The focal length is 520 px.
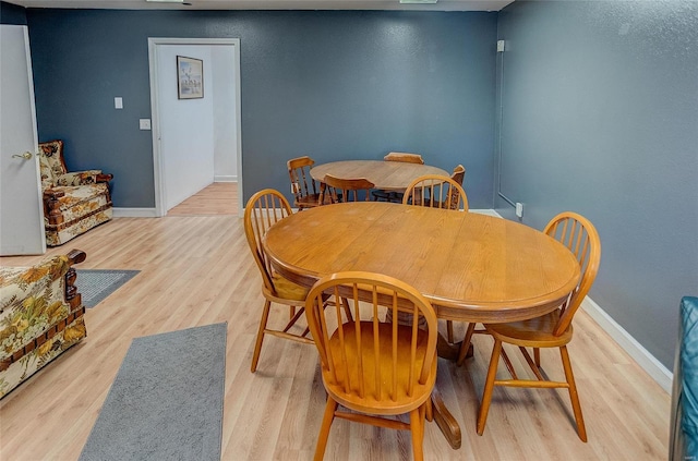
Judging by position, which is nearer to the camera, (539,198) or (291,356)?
(291,356)

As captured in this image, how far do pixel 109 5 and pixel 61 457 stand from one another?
4.71m

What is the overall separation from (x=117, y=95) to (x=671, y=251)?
5306mm

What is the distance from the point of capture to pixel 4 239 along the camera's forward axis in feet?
14.4

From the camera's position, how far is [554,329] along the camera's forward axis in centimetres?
204

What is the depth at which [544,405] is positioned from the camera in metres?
2.31

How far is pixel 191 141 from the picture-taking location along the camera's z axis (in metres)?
6.95

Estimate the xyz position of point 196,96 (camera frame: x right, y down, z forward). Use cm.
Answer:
(-206, -182, 708)

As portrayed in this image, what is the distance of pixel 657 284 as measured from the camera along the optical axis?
258 centimetres

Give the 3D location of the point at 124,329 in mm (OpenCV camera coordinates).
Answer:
(-1313, 581, 3059)

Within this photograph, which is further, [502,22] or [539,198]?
[502,22]

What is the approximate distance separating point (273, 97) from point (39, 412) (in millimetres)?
4045

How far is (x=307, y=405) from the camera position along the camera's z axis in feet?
7.58

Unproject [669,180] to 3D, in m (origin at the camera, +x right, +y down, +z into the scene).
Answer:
(1.53, -0.24, 2.49)

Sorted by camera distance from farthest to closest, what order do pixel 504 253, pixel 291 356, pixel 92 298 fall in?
1. pixel 92 298
2. pixel 291 356
3. pixel 504 253

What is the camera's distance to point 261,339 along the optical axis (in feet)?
8.40

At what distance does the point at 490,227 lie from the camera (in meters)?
2.44

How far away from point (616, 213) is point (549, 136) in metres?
1.32

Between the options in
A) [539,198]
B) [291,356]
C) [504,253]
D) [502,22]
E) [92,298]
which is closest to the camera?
[504,253]

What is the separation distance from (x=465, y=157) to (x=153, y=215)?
3529mm

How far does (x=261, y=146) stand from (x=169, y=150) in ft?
3.80

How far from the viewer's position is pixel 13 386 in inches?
93.8
